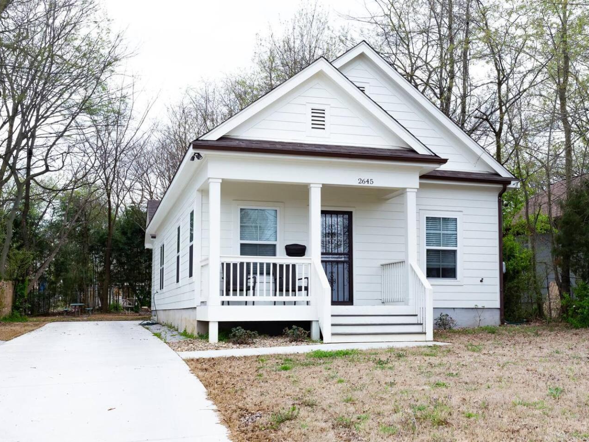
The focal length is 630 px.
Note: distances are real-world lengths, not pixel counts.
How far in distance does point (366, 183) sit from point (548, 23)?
668 cm

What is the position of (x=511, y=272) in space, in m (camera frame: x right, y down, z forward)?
(5.68, 1.36, 16.42)

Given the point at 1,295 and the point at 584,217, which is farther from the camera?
the point at 1,295

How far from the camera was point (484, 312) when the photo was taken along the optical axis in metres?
14.3

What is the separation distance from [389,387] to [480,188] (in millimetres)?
9357

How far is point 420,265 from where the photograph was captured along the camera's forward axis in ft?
45.4

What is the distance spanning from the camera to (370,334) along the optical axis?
431 inches

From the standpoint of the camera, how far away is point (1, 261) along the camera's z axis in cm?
2296

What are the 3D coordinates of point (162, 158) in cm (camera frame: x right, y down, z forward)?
(-687, -327, 3285)

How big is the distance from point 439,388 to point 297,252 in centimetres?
623

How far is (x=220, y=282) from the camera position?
39.3ft

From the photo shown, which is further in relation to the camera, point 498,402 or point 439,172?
point 439,172

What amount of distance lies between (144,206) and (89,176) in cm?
519

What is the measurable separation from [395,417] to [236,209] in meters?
8.22

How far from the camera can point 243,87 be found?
2844 centimetres

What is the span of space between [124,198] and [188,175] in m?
21.0

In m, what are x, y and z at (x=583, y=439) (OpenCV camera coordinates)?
(1.92, 1.45, 4.14)

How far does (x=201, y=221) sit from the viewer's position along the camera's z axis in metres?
12.3

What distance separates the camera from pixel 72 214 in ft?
105

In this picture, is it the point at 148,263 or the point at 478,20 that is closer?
the point at 478,20

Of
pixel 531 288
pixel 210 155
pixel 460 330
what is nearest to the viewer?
pixel 210 155

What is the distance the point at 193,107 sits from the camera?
32357mm

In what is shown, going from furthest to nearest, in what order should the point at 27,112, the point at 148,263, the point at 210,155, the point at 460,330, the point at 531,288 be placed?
the point at 148,263
the point at 27,112
the point at 531,288
the point at 460,330
the point at 210,155
